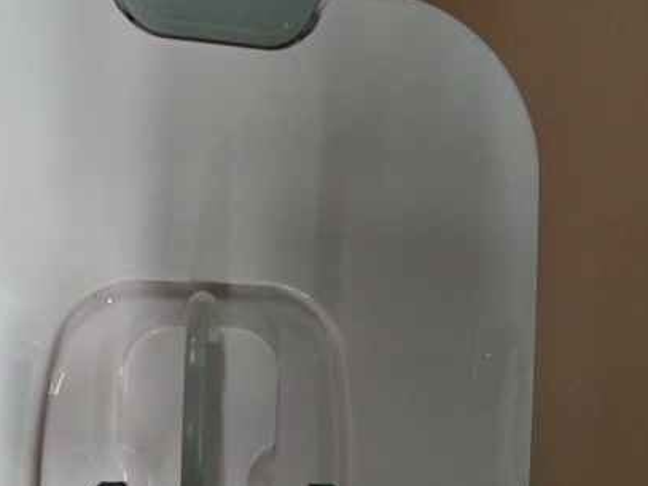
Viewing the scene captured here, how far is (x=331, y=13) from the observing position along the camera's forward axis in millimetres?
210

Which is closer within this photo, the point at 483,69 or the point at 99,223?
the point at 99,223

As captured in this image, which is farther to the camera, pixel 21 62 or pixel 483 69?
pixel 483 69

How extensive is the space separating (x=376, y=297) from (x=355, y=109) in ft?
0.206

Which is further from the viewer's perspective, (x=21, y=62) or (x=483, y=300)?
(x=483, y=300)

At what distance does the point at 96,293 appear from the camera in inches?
7.14

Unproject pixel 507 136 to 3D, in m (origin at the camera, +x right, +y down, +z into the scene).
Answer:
(0.064, -0.037, 0.228)

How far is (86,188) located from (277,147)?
0.062 m

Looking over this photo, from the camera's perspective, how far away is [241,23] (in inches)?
7.78

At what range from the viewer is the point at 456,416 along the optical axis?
21.4 cm

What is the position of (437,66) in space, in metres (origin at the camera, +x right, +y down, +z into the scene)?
(0.038, -0.060, 0.221)

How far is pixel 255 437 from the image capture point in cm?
19.3

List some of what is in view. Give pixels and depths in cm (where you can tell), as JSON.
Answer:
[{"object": "clear handle", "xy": [201, 421]}, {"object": "white lid", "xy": [155, 182], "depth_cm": 18.9}]

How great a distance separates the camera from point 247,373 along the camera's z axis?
194 millimetres

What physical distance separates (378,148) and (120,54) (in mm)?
88

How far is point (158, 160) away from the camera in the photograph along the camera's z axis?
18.9 centimetres

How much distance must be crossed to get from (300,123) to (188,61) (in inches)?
1.59

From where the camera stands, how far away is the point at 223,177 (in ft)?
0.641
